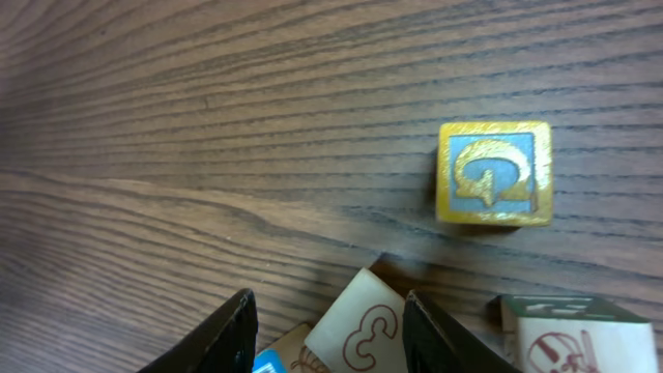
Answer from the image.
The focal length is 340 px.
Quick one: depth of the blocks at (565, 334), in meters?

About 0.085 m.

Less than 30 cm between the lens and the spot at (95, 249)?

Yes.

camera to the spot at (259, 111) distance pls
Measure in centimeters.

About 15.6 cm.

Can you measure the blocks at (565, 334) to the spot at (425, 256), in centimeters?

About 4.9 cm.

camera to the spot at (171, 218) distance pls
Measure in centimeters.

About 16.6 cm.

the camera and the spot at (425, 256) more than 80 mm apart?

Yes.

